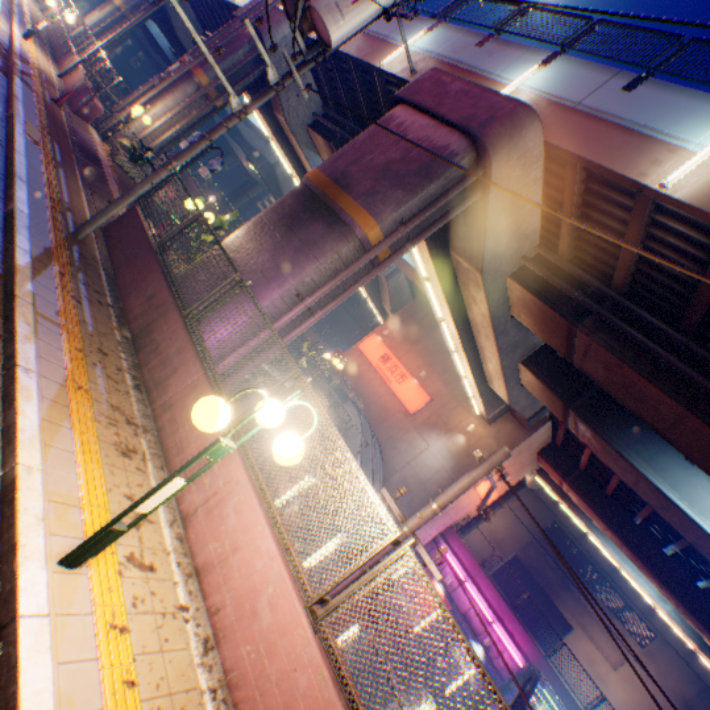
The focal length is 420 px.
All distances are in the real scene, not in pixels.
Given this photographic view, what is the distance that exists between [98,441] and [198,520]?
58.6 inches

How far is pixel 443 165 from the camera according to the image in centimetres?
924

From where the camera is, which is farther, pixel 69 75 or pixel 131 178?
pixel 69 75

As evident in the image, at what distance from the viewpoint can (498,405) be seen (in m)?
22.1

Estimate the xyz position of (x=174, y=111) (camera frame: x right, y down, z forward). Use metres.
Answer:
(-7.54, -10.27, 17.88)

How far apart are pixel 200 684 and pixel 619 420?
47.6 ft

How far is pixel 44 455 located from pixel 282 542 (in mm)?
2512

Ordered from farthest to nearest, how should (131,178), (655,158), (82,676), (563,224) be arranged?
(131,178)
(563,224)
(655,158)
(82,676)

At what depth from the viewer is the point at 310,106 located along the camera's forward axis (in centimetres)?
2000

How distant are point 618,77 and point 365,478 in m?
10.9

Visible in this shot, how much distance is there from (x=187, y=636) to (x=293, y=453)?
7.49ft

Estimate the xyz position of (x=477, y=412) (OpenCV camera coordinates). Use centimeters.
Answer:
(688, 320, 2327)

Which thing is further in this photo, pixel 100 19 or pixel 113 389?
pixel 100 19

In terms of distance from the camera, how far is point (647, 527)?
21244mm

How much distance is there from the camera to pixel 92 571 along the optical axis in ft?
12.5

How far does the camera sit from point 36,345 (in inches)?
207

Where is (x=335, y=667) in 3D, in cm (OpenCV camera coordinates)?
(-17, 283, 388)

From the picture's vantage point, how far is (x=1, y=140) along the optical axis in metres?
9.18

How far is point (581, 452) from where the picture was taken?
909 inches

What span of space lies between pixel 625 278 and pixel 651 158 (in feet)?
9.01

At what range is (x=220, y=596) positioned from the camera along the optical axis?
4.67 m

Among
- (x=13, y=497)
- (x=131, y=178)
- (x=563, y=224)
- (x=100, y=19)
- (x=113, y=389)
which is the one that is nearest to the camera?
(x=13, y=497)

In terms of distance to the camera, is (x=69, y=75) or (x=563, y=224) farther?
(x=69, y=75)
